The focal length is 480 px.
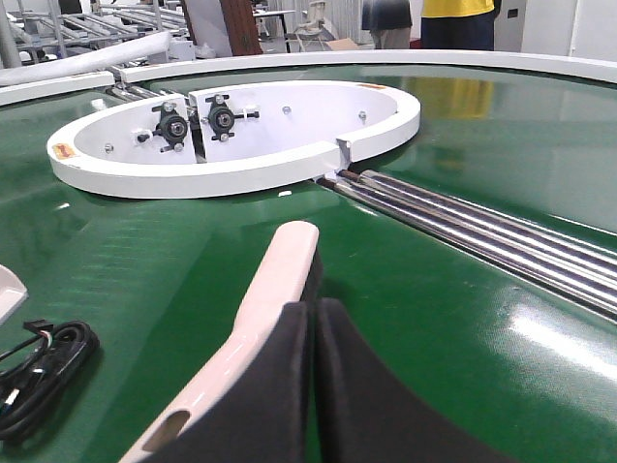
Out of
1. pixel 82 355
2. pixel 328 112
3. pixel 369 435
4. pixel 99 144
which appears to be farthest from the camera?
pixel 328 112

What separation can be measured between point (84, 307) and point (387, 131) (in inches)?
18.22

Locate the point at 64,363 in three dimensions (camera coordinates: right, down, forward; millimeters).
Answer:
(-167, 91, 336)

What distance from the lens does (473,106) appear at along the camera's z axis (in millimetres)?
954

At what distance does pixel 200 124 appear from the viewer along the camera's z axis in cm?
106.7

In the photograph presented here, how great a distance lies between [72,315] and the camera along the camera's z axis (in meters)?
0.417

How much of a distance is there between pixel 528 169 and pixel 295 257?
415 millimetres

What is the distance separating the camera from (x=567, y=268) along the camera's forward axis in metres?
0.422

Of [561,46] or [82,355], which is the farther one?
[561,46]

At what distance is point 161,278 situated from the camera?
457 millimetres

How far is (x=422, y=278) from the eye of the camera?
0.424 m

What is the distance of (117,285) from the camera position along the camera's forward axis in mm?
452

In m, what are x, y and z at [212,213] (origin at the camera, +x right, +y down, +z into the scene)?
(-0.114, -0.021, 0.574)

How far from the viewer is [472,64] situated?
1.352 meters

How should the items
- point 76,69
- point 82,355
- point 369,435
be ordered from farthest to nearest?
point 76,69 → point 82,355 → point 369,435

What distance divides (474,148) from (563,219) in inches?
9.72

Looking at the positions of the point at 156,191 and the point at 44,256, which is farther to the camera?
the point at 156,191

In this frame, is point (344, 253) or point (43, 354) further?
point (344, 253)

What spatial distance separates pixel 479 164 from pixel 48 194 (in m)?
0.596

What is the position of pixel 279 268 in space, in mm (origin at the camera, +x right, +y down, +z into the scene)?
(-21, 28, 354)

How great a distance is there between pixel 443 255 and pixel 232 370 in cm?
27.4

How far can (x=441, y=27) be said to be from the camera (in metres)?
2.442

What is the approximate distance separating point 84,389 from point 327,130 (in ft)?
2.718
